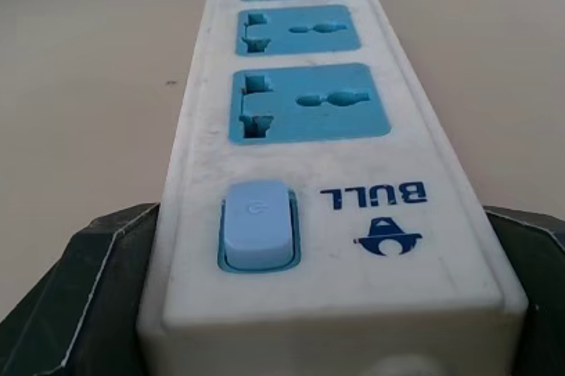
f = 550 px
Q: Is the blue button too wide for gripper fingers that max out at 2.4 cm?
a: No
b: Yes
A: a
Q: Going from the blue button at pixel <256, 230> to the power strip at pixel <330, 267>, what are the camera-frame left/right, up/down and forward/back distances?
A: 1.1 cm right / 0.5 cm down / 0.3 cm back
